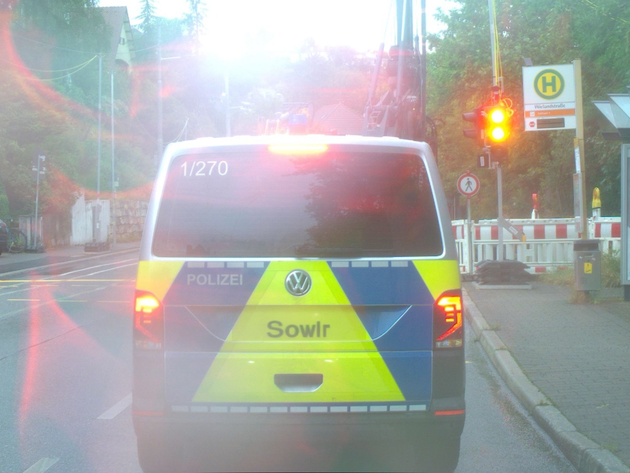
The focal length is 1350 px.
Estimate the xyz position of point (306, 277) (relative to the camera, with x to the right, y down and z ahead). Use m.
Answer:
(-0.04, 0.21, 6.97)

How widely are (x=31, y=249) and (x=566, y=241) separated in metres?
20.7

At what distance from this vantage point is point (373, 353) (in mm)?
6986

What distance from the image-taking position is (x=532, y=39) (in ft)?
110

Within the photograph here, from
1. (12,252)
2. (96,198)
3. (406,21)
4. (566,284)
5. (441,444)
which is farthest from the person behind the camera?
(406,21)

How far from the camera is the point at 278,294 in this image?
702 cm

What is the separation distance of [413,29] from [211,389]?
5220 centimetres

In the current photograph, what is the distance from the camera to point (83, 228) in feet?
152

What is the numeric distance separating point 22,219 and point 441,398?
35361mm

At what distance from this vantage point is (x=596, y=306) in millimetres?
18450

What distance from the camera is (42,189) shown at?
42.4 metres

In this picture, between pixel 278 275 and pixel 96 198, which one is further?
pixel 96 198

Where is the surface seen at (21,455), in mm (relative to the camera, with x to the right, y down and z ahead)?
(-1842, 1364, 8454)

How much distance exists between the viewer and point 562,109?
19104 mm

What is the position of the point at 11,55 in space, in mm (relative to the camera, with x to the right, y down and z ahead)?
(-10810, -6399, 47939)

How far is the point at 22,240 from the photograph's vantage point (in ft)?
133

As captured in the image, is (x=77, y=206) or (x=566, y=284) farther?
(x=77, y=206)

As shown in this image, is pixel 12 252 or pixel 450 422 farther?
pixel 12 252

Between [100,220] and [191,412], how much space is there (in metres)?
42.5

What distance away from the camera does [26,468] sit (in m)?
8.08

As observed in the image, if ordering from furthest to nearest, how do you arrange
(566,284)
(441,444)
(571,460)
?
1. (566,284)
2. (571,460)
3. (441,444)

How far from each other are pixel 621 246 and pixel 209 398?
1734 cm

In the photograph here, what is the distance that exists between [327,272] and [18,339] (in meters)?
9.11
